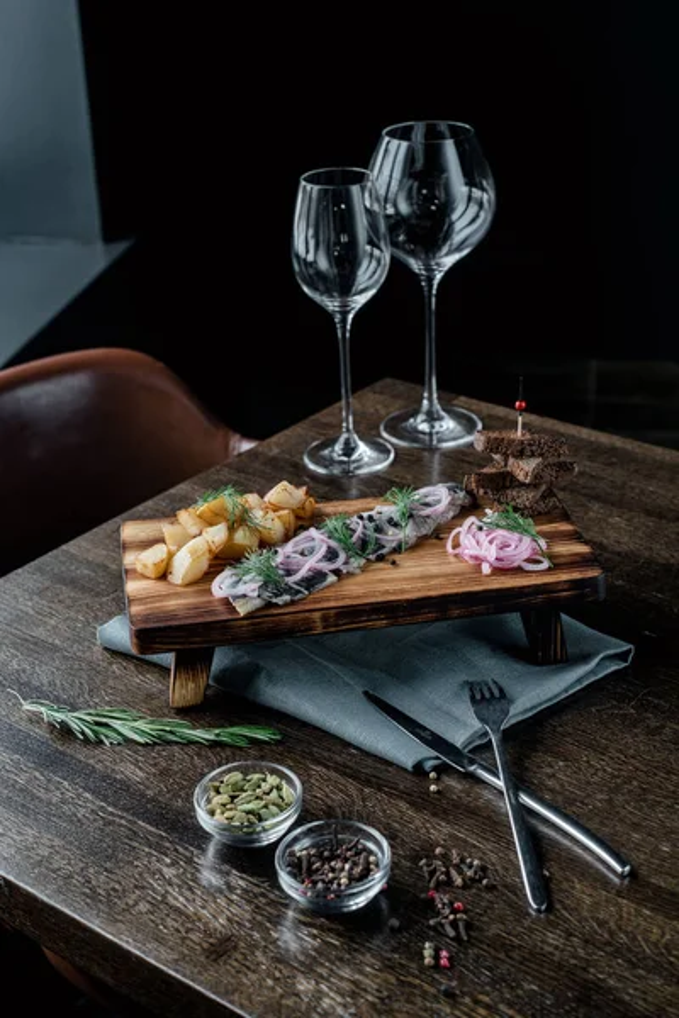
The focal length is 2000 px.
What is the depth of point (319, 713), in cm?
127.7
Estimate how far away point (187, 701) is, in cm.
130.3
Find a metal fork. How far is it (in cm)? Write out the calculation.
Position in the image: (523, 840)
Edges: (482, 682), (540, 910)
Size in pixels = √((540 - 482)² + (910 - 682)²) = 235 px
Actual size ≈ 14.7 cm
Distance = focal length · actual size / size in pixels = 2000 · 14.7 / 235 = 125.1 cm
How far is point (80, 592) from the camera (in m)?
1.453
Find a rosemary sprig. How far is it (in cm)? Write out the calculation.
Position in the image: (140, 727)
Edges: (24, 710), (275, 740)
Size in pixels = √((275 - 24)² + (740 - 710)²) = 253 px
Actual size ≈ 16.2 cm
Distance = focal length · actual size / size in pixels = 2000 · 16.2 / 253 = 128.1 cm
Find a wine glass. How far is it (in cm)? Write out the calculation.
Position in the image: (432, 243)
Edges: (432, 121), (432, 447)
Size in pixels = 447 - 121 = 326 px
Actual size ≈ 26.3 cm
Distance = focal length · actual size / size in pixels = 2000 · 26.3 / 326 = 161.3 cm
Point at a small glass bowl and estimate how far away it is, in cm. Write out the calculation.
Position in the image: (342, 893)
Edges: (275, 866), (391, 862)
Size in pixels = √((391 - 275)² + (866 - 862)²) = 116 px
Actual size ≈ 6.5 cm
Distance = focal length · actual size / size in pixels = 2000 · 6.5 / 116 = 112.1 cm
